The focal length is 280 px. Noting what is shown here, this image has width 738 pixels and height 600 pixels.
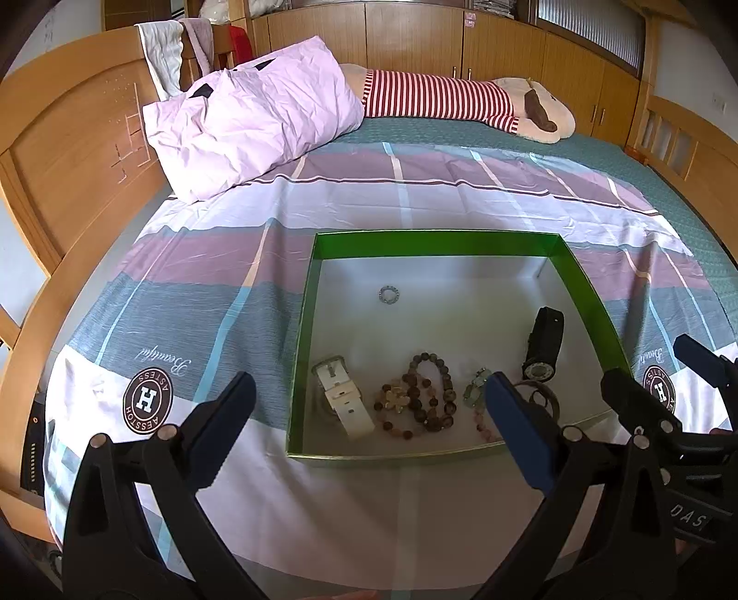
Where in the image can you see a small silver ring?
(388,294)

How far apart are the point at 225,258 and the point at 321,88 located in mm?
501

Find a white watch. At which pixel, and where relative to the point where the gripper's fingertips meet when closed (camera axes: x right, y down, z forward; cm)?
(344, 402), offset (-1.6, 3.7, 4.8)

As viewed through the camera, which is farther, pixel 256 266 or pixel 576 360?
pixel 256 266

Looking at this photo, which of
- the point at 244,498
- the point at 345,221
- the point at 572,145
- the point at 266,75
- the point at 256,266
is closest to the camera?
the point at 244,498

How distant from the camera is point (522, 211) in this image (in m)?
0.424

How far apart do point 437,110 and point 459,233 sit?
753 mm

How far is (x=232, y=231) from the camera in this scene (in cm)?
40.1

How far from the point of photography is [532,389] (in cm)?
22.5

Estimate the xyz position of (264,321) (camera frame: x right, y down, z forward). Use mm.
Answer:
(-112, 29, 287)

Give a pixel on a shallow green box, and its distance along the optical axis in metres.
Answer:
[438,240], 0.274 metres

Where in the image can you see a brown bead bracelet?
(422, 392)

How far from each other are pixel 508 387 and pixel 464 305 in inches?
8.48

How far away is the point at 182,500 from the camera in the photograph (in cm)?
3.7

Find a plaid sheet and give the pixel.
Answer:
[207,294]

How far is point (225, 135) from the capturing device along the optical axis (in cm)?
46.2

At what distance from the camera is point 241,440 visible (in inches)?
8.09

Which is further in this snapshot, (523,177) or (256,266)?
(523,177)

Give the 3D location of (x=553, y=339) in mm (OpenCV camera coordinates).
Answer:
(163, 40, 210)

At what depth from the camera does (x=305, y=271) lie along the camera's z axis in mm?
338

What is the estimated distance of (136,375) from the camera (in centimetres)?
23.8

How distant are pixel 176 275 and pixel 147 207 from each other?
28.9cm

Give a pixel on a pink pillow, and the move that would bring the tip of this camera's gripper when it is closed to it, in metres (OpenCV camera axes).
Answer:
(248, 120), offset (-0.244, -0.386, 0.328)
